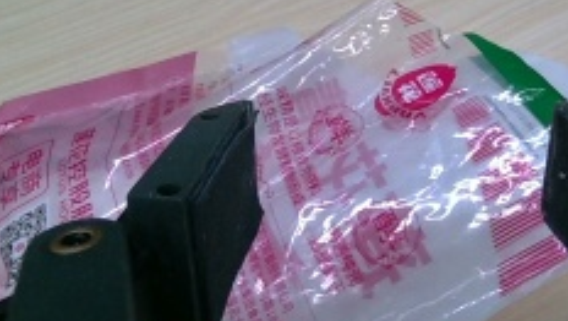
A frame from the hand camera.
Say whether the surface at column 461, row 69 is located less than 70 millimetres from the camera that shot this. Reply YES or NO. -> NO
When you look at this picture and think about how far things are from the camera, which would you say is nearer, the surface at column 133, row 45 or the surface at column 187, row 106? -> The surface at column 187, row 106
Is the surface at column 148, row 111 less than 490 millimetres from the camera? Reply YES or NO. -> YES
